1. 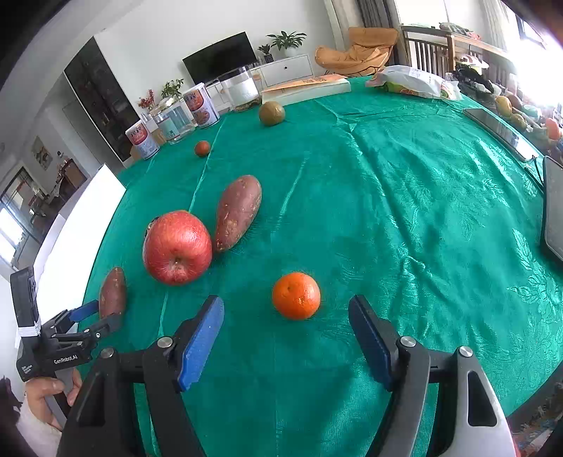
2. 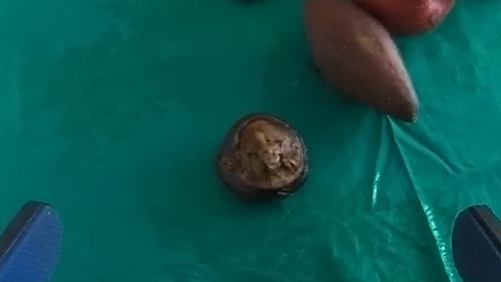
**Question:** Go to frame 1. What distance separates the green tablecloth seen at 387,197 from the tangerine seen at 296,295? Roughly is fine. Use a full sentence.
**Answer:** As the crow flies, the green tablecloth seen at 387,197 to the tangerine seen at 296,295 is 0.13 metres.

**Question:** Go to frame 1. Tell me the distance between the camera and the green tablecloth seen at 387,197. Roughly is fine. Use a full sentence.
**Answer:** Measured from the camera, the green tablecloth seen at 387,197 is 0.19 metres away.

